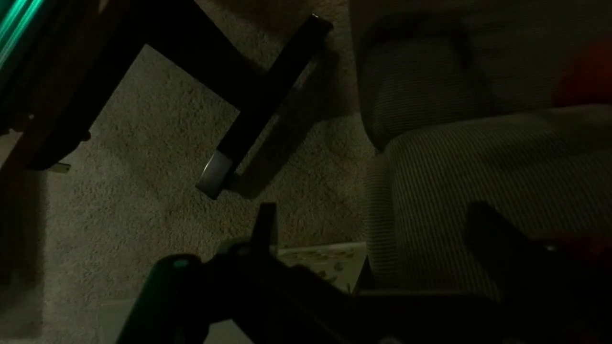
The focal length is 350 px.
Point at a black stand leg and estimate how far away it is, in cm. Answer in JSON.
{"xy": [304, 44], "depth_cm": 99.3}
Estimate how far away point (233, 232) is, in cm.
111.0
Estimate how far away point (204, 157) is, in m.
1.152
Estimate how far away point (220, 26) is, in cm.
118.2
